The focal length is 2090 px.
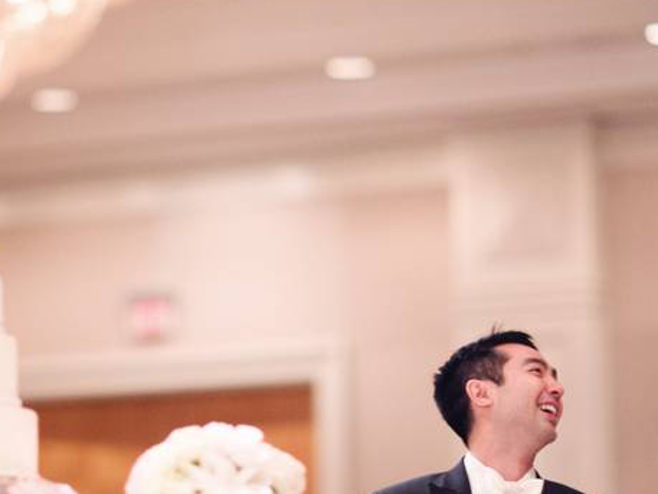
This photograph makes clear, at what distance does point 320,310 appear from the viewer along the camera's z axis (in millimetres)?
10467

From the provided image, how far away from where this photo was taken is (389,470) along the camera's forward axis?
33.7 feet

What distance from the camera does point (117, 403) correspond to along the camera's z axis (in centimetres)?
1083

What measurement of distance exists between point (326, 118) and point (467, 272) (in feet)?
3.25

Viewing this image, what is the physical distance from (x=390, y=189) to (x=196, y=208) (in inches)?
40.7

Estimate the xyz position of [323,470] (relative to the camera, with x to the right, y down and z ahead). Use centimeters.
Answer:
(-3, 111, 1034)

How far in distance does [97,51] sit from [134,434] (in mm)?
2167

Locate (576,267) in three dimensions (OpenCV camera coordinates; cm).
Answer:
(114, 9, 971)

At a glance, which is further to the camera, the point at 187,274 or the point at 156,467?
the point at 187,274

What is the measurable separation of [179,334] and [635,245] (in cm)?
237

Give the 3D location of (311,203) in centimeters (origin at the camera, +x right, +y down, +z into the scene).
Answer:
(-9, -22, 1055)

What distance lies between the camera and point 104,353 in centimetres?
1076

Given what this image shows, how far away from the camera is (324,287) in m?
10.5

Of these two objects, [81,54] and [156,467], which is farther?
[81,54]

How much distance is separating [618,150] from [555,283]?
2.46 ft

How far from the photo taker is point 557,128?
9.82 meters

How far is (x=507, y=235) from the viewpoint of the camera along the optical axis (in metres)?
9.83

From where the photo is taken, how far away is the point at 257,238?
34.8 feet

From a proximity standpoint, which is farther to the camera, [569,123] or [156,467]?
[569,123]

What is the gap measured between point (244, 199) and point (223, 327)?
662 mm

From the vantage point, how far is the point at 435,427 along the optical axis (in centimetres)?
1020
